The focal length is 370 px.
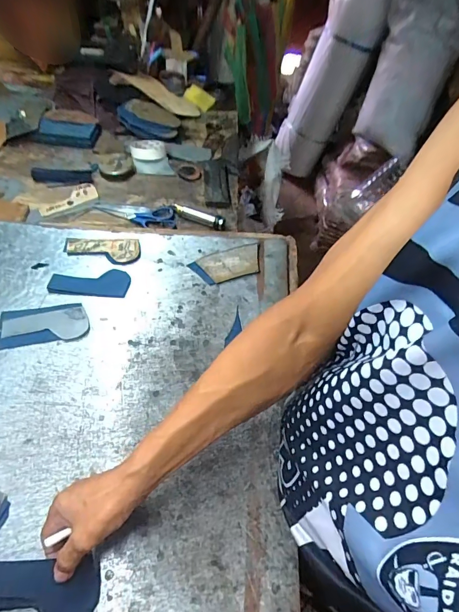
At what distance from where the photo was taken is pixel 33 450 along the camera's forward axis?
479mm

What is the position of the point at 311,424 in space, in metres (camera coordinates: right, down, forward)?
(0.081, 0.116, 0.360)

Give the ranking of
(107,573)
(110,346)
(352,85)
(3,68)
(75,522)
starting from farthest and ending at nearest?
(352,85) > (3,68) > (110,346) > (107,573) > (75,522)

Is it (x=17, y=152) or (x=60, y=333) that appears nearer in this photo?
(x=60, y=333)

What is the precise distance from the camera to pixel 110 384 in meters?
0.538

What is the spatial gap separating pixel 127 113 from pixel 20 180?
32.9cm

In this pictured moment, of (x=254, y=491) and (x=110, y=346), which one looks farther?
(x=110, y=346)

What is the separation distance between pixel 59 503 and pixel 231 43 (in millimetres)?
1243

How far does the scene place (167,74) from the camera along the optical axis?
3.552ft

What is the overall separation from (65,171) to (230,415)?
667 mm

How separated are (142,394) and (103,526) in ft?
0.613

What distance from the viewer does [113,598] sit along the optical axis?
1.315 feet

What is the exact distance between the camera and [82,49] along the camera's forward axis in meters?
0.942

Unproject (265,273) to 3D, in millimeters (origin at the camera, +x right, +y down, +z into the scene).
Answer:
(65, -59, 664)

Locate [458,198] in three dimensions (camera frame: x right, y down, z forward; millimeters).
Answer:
(140, -66, 226)

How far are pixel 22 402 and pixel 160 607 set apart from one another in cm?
30.8

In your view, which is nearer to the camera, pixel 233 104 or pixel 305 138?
pixel 233 104

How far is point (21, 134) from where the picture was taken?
0.876 m

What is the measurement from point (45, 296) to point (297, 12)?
129.8cm

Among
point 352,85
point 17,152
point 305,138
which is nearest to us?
point 17,152

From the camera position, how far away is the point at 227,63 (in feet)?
3.822

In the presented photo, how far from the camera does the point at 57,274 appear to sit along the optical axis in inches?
25.21

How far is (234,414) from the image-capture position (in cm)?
38.3
